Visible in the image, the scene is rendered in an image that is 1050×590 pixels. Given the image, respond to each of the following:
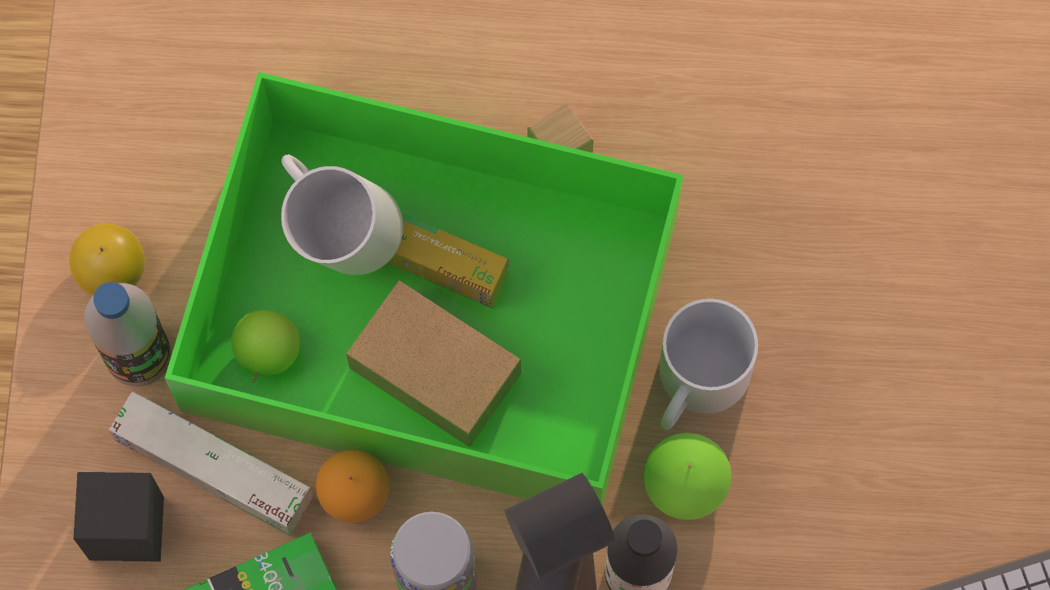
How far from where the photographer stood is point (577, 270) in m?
2.739

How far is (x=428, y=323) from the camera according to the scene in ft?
8.761

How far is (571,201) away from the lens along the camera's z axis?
2758 millimetres

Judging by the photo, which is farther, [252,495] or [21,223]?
[21,223]

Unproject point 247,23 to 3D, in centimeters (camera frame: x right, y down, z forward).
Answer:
(-26.8, -26.2, 281.4)

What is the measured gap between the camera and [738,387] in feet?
8.677

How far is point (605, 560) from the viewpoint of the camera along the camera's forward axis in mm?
2663

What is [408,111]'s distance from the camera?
2.660m

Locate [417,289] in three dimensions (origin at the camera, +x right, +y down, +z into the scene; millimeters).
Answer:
(-100, -5, 2734)

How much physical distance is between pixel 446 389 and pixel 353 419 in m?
0.103

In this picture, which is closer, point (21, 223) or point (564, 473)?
point (564, 473)

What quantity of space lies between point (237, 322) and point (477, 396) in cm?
24.6

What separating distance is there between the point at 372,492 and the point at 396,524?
6.1 cm

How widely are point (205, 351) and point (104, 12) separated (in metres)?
0.358

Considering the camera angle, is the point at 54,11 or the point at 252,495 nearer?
the point at 252,495

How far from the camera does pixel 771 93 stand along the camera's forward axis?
2.792m

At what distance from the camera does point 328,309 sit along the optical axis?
8.953 ft
